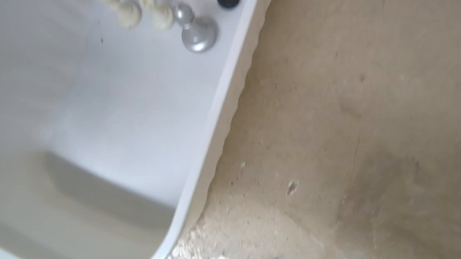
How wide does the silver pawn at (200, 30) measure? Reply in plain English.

roughly 2.3 cm

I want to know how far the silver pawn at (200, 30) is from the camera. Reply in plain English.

Close to 20.7 cm.

